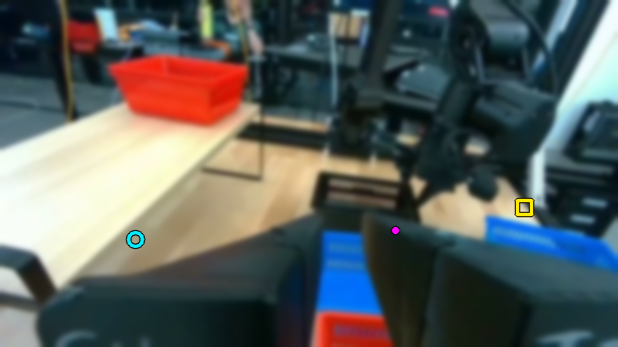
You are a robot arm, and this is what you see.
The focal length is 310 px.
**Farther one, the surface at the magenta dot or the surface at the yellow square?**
The surface at the yellow square

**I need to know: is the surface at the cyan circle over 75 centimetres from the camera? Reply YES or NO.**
NO

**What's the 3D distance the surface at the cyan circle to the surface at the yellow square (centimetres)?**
70.1 centimetres

